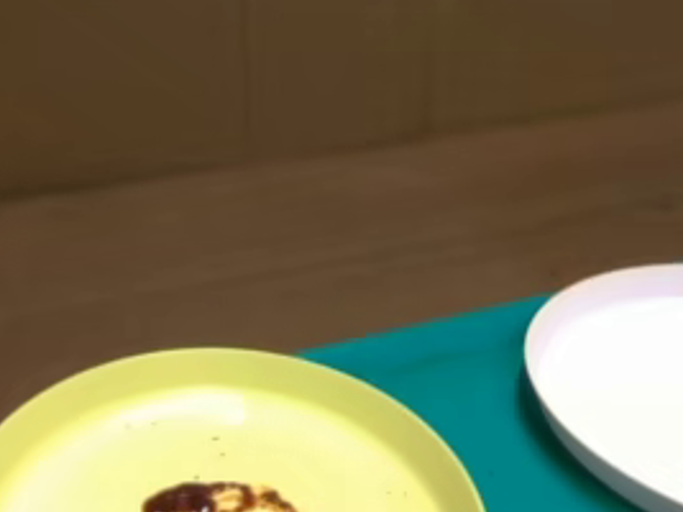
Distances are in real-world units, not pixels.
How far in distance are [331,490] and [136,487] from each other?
0.075m

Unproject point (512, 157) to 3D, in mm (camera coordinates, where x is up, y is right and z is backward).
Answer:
(70, 119, -625)

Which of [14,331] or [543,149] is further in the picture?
[543,149]

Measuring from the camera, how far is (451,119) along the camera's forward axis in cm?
66.8

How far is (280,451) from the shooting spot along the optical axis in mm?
336

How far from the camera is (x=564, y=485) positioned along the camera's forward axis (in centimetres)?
33.7

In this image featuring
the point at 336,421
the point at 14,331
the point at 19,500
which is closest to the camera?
the point at 19,500

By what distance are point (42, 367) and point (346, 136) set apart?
32.2cm

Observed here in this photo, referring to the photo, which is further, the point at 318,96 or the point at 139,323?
the point at 318,96

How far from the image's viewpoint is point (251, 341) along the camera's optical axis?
424 mm

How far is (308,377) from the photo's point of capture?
358 mm

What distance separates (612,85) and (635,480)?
0.451 metres

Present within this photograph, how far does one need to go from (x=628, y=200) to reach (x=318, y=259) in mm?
205

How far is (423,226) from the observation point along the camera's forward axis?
534 mm

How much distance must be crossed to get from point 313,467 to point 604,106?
479 mm

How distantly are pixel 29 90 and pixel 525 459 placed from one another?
15.73 inches

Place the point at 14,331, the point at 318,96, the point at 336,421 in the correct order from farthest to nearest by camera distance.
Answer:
the point at 318,96
the point at 14,331
the point at 336,421

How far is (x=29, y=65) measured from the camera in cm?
53.9

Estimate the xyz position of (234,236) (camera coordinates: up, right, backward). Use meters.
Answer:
(0.012, -0.069, -0.523)

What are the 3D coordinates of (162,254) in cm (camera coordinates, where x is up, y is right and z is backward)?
(0.1, -11.1, -50.4)

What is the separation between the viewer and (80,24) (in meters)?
0.537

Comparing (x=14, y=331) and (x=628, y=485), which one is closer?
(x=628, y=485)

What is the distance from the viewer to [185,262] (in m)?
0.497
